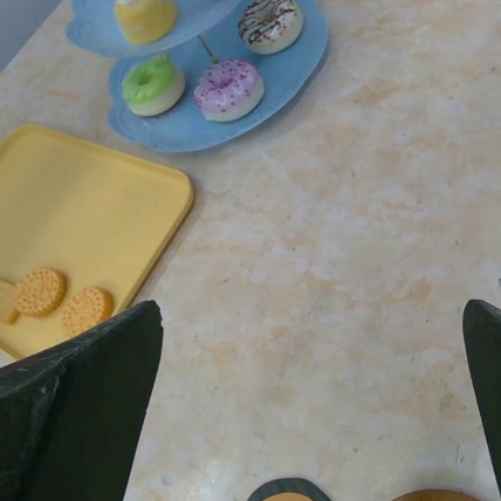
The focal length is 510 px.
Input: Exchanging the purple donut with the yellow pastry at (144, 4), does the yellow pastry travel toward the image's left or right side?
A) right
B) left
Output: A)
Input: Would taping a card over the left half of the image leave the yellow pastry mostly uncovered?
A) yes
B) no
Output: B)
Input: With y measured downward from the top of the image, whose center has the lower y number, the purple donut or the yellow pastry?
A) the purple donut
B) the yellow pastry
Output: B)
Input: Nudging the purple donut sideways with fingers on its left side in the camera's view: away from the gripper or toward the gripper?
A) toward the gripper
B) away from the gripper
Output: A)
